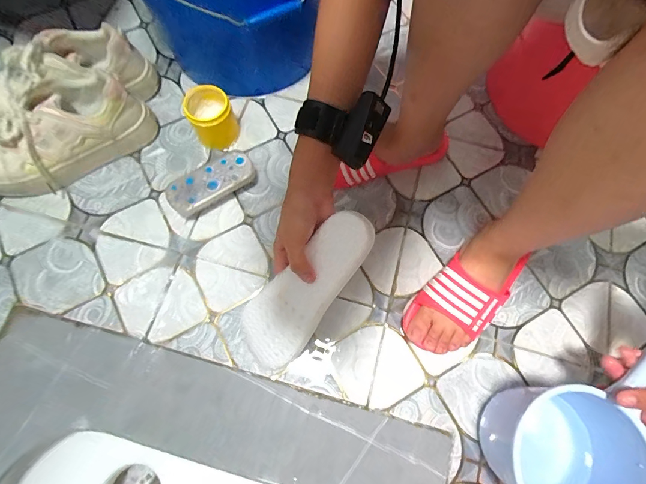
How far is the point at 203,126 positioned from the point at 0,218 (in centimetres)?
31.6

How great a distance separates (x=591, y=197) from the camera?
0.231m

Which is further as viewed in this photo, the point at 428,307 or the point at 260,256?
the point at 260,256

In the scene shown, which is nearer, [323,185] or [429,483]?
[323,185]

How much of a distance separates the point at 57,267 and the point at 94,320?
97mm

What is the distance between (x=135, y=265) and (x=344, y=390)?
33.3 centimetres

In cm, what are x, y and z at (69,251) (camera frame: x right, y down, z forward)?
(-35.6, 1.3, 49.5)

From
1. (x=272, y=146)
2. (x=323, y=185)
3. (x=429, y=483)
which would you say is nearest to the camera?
(x=323, y=185)

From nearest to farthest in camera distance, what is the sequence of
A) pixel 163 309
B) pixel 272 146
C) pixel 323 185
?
pixel 323 185 < pixel 163 309 < pixel 272 146

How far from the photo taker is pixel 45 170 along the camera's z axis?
49.2cm

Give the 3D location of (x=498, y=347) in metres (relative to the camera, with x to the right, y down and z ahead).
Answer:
(0.238, 0.143, 0.457)

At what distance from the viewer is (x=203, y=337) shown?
1.512 ft

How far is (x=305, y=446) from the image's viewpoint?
423 millimetres

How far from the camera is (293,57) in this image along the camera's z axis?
562 mm

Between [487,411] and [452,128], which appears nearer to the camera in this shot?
[487,411]

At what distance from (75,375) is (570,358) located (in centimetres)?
64.9

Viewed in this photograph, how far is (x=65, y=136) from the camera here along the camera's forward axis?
46.9 centimetres

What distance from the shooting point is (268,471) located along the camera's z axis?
413mm

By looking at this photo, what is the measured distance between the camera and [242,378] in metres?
0.448

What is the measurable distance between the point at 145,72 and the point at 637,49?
0.604 meters

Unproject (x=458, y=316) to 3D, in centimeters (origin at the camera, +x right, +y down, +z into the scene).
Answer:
(17.2, 9.5, 42.9)

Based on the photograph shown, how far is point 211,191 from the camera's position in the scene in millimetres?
489

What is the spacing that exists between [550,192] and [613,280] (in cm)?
33.3
